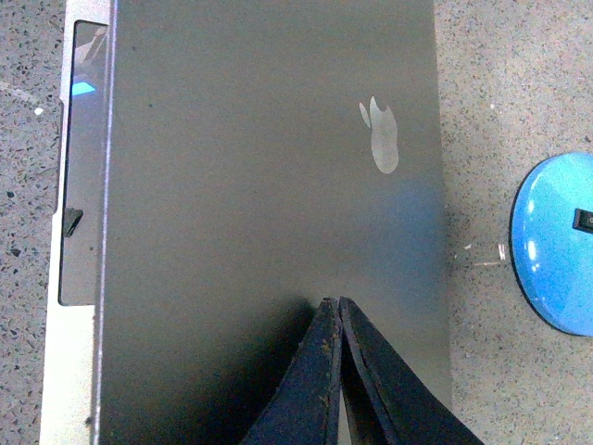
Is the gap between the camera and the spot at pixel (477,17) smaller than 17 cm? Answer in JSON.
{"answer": false}
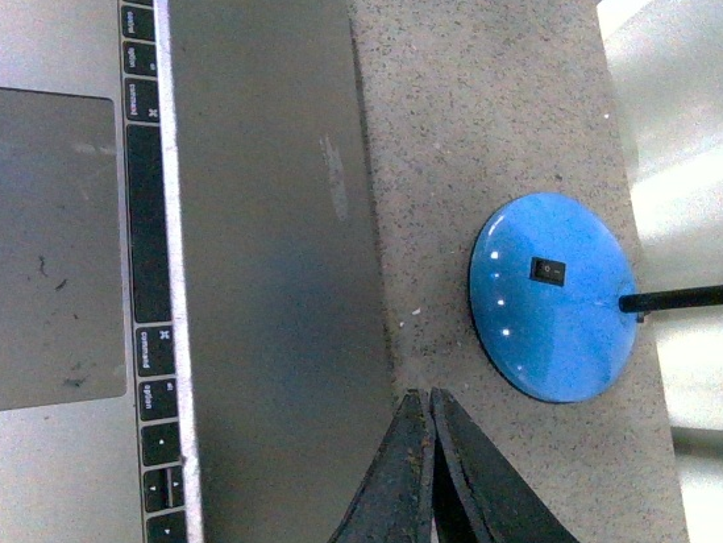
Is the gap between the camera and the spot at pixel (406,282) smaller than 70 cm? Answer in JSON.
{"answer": true}
